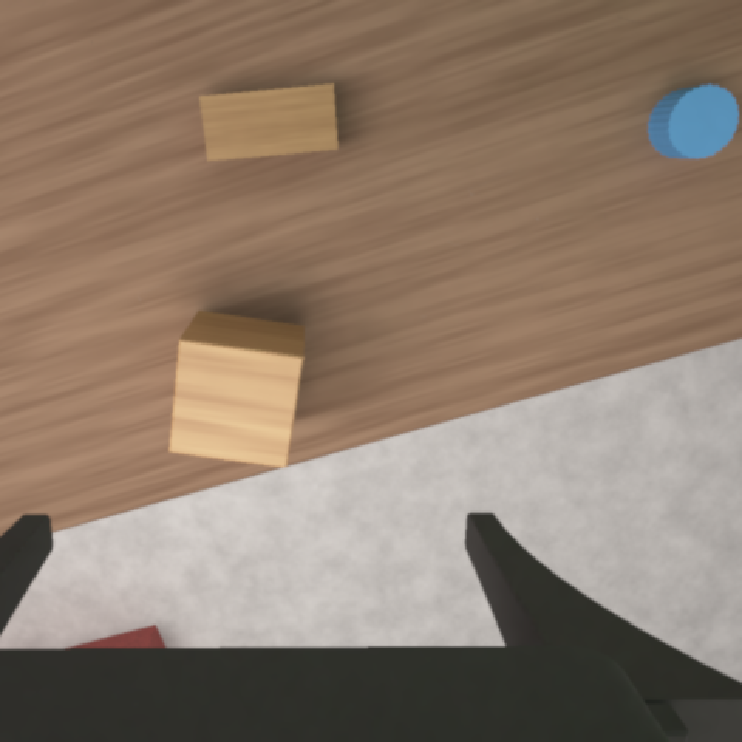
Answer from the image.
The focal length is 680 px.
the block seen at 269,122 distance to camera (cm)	28
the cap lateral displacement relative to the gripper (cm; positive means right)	+17
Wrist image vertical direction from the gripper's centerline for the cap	up
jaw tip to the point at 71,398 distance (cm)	19
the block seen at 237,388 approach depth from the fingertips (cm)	11
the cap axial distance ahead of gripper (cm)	13
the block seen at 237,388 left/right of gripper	left
